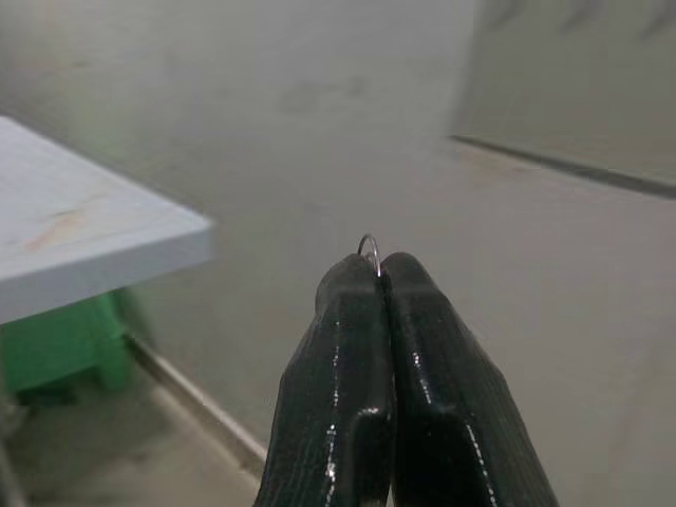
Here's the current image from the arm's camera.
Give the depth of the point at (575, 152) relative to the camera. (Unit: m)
~0.410 meters
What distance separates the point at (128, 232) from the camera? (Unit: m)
~0.439 meters
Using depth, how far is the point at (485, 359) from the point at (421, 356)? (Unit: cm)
~1.1 centimeters
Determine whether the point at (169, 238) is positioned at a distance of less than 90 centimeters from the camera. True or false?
true
